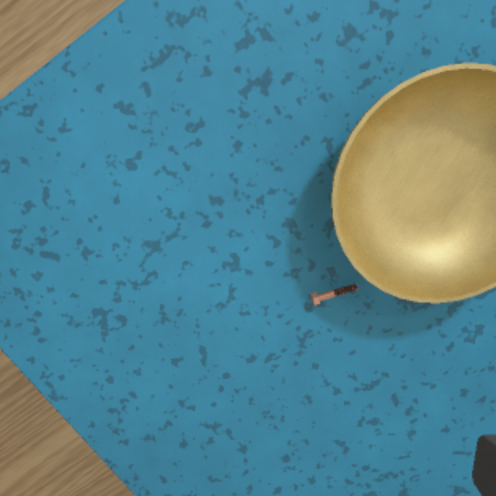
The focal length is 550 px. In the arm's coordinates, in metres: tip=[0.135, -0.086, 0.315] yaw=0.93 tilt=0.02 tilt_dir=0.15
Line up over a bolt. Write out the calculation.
Bolt: pixel (332, 293)
Where the gripper would land: (185, 197)
Error right in the picture ≈ 0.109 m
Error up in the picture ≈ -0.074 m
Picture right, in the arm's axes = (cos(yaw), sin(yaw)) = (cos(0.93), sin(0.93)) = (0.598, 0.802)
Picture up, in the arm's axes = (-sin(yaw), cos(yaw)) = (-0.802, 0.598)
Move = error right × picture right + error up × picture up = 0.109 × (0.598, 0.802) + (-0.074) × (-0.802, 0.598) = (0.125, 0.043) m
Target = tip + move = (0.135, -0.086) + (0.125, 0.043) = (0.260, -0.043) m
Length of the move = √(0.125² + 0.043²) = 0.132 m
Already lined up (within 0.02 m)? 0.132 ≥ 0.02, so no
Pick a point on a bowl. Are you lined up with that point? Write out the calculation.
Bowl: pixel (452, 183)
Where the gripper would land: (185, 197)
Error right in the picture ≈ 0.191 m
Error up in the picture ≈ 0.006 m
Picture right, in the arm's axes = (cos(yaw), sin(yaw)) = (cos(0.93), sin(0.93)) = (0.598, 0.802)
Picture up, in the arm's axes = (-sin(yaw), cos(yaw)) = (-0.802, 0.598)
Move = error right × picture right + error up × picture up = 0.191 × (0.598, 0.802) + 0.006 × (-0.802, 0.598) = (0.109, 0.157) m
Target = tip + move = (0.135, -0.086) + (0.109, 0.157) = (0.244, 0.071) m
Length of the move = √(0.109² + 0.157²) = 0.191 m
Lined up (within 0.02 m)? 0.191 ≥ 0.02, so no
